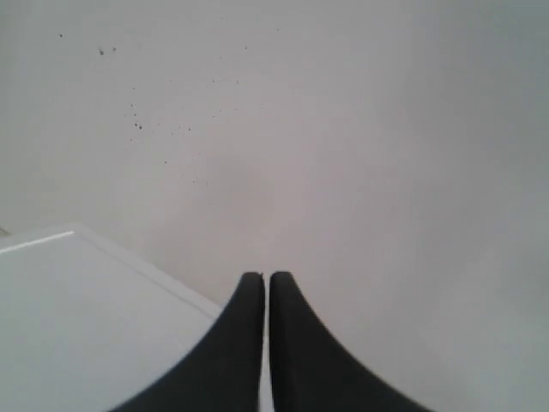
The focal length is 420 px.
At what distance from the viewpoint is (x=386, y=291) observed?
21.96 inches

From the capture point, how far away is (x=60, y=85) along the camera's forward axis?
28.93 inches

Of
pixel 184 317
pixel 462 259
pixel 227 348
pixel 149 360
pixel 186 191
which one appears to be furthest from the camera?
pixel 186 191

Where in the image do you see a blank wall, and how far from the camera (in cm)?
(343, 130), 55.5 cm

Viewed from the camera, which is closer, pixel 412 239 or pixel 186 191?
pixel 412 239

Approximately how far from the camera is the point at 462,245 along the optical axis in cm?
51.4

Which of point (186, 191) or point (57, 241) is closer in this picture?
point (57, 241)

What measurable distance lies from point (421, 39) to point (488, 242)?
253 millimetres

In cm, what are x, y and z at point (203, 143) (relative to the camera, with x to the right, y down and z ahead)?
(-10.6, -6.7, 64.2)

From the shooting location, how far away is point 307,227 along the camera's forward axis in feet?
1.940

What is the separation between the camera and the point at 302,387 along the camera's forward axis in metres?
0.065

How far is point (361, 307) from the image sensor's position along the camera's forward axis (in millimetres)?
574

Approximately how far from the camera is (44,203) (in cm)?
78.7

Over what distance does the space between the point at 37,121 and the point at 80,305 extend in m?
0.520

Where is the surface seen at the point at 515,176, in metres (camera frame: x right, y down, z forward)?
(0.275, -0.013, 0.483)

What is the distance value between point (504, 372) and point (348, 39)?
17.63 inches

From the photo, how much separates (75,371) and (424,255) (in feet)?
1.326

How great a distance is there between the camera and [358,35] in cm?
53.3
